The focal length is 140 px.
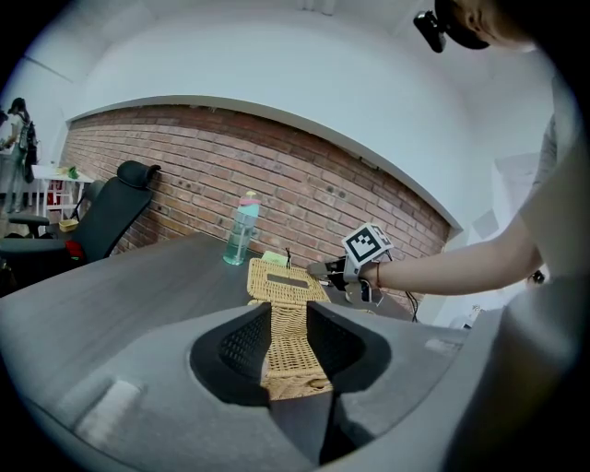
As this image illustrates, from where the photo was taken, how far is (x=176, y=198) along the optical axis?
25.65 inches

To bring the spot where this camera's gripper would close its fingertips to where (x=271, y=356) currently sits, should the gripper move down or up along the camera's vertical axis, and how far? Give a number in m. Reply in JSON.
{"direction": "down", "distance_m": 0.162}

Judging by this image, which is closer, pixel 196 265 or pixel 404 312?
pixel 196 265

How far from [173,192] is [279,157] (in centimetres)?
64.7

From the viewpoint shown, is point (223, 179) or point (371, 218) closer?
point (223, 179)

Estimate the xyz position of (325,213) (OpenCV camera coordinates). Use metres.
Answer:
(0.169, -0.115, 0.728)

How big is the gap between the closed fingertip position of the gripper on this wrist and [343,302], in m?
0.501

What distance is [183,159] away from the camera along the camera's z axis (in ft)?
2.041

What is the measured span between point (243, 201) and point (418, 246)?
3.764 ft

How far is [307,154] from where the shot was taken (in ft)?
2.211

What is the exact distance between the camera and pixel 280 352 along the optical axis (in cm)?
21.3

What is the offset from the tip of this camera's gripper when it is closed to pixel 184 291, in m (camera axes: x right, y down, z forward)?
(-0.265, 0.081, 0.154)

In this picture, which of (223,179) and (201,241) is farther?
(223,179)

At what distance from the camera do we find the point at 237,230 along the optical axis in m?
0.483

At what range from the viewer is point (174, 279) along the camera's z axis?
11.06 inches

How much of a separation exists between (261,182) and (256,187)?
0.122 feet

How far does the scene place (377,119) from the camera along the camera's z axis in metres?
0.533

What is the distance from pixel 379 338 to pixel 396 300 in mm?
1183

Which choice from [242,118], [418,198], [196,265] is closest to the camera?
[196,265]

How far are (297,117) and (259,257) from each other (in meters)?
0.693

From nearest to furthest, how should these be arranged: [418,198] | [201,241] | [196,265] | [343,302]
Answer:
[196,265] → [343,302] → [201,241] → [418,198]

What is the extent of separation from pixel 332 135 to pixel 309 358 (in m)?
0.815

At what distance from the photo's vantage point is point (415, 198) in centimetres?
75.4

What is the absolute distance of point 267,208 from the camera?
2.304 feet

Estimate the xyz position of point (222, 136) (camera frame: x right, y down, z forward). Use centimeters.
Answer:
(-39.5, -54.2, 62.5)

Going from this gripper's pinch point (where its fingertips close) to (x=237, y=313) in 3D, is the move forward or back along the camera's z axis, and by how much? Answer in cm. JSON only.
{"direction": "back", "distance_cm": 2.2}

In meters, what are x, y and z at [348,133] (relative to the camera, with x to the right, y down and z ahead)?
(0.255, -0.476, 0.540)
